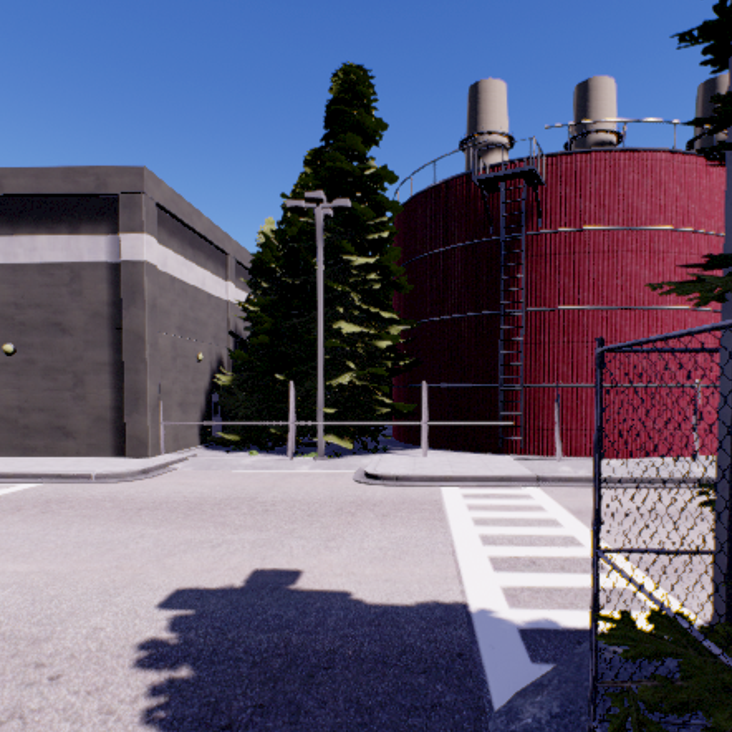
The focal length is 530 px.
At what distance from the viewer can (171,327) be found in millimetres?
23286

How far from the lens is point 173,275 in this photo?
2365 cm

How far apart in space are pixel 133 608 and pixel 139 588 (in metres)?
0.74

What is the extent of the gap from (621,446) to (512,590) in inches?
619

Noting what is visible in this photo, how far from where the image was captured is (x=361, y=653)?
553 cm

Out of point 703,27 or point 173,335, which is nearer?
point 703,27

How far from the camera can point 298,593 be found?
7292 millimetres

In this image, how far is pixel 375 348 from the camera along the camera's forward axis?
23.0m

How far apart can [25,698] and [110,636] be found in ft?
4.06

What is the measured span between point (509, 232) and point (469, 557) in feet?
55.2

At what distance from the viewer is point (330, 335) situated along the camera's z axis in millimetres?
23995

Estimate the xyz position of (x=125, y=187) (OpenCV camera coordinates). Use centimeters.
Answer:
(-889, -650, 2109)

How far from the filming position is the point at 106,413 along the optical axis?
21082 millimetres

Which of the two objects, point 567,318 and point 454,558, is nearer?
point 454,558

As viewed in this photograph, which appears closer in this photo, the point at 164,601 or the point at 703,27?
the point at 703,27

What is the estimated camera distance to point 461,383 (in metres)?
23.5

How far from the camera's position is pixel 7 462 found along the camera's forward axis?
770 inches

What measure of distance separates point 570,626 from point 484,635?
1.11 m

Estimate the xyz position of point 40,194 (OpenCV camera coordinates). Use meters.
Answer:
(-12.14, -6.29, 21.45)

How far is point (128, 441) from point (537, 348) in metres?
16.6

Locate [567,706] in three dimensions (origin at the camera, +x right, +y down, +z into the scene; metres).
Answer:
(1.77, 3.00, 4.29)

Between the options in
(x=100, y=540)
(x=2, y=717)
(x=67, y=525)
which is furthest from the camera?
(x=67, y=525)

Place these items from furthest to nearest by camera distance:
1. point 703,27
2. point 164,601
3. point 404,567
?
1. point 404,567
2. point 164,601
3. point 703,27
